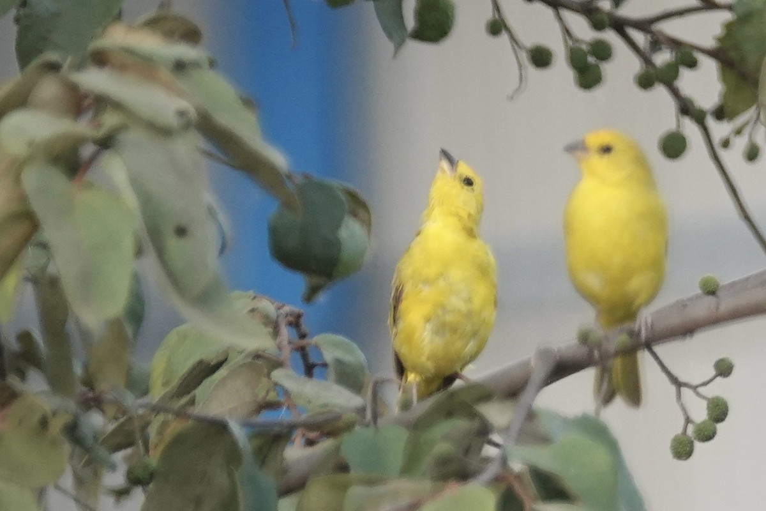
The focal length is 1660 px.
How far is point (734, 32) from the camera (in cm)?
89.6
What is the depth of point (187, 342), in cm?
97.4
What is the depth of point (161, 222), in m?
0.618
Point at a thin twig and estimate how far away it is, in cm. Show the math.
Position in the image: (521, 411)
Endpoints: (486, 483), (550, 348)
Apparent size = sqrt((550 - 486)^2 + (483 - 348)^2) = 149 px
Real size ≈ 6.7 cm
Depth = focal length * real size / apparent size = 1660 * 6.7 / 149 = 74.6 cm
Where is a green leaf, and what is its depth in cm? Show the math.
Position in the image: (180, 230)
Endpoints: (133, 128), (234, 345)
Apparent size = sqrt((234 - 133)^2 + (345 - 128)^2) = 239 px
Real size ≈ 9.0 cm
Depth = focal length * real size / apparent size = 1660 * 9.0 / 239 = 62.5 cm
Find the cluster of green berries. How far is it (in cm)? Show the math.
Position in the image: (708, 422)
Endpoints: (682, 459), (733, 363)
Apparent size = sqrt((733 - 682)^2 + (459 - 363)^2) = 109 px
Real size ≈ 5.7 cm
Depth = focal length * real size / apparent size = 1660 * 5.7 / 109 = 86.8 cm
